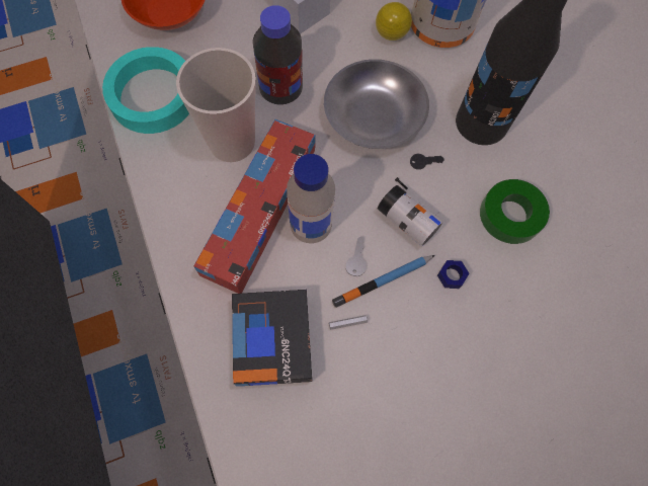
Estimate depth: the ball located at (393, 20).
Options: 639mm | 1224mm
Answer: 639mm
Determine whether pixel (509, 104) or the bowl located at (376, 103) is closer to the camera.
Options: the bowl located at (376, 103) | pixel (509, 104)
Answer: pixel (509, 104)
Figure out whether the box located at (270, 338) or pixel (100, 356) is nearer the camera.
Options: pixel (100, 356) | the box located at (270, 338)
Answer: the box located at (270, 338)
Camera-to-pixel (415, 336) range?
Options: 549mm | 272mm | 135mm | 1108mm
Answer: 549mm
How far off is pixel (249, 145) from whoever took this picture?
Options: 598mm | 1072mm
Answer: 598mm
